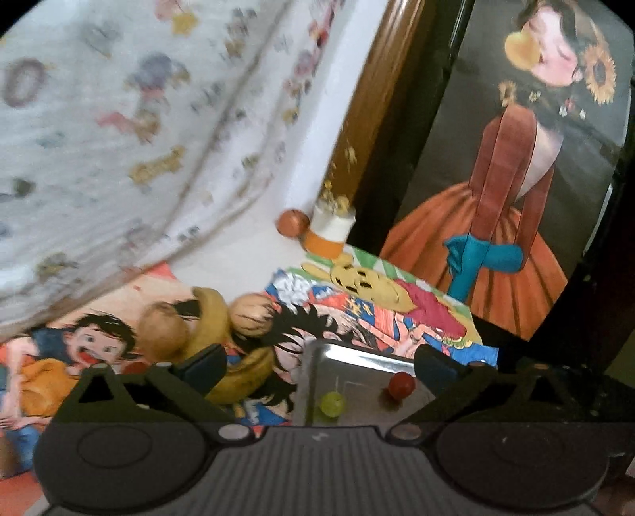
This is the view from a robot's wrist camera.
**Seen from the camera, does reaching the brown round fruit located at [292, 224] from its right put the hand between the red fruit located at [402, 384] and the brown round fruit located at [292, 224]?
[A] yes
[B] no**
A

**Judging sizes from this photo as if everything were the same distance away, would you overestimate or underestimate the size of the brownish-yellow fruit located at [252, 312] relative to the brown round fruit located at [292, 224]?
[A] overestimate
[B] underestimate**
A

**Viewing this image upside down (turned, not mirrored), which side of the brownish-yellow fruit located at [252, 312] is the red fruit located at [402, 384] on, right or left?
[A] left
[B] right**
A

**Dragging both straight at the camera, does the brown round fruit located at [292, 224] reach it before the brownish-yellow fruit located at [252, 312]?
[A] yes
[B] no**
B

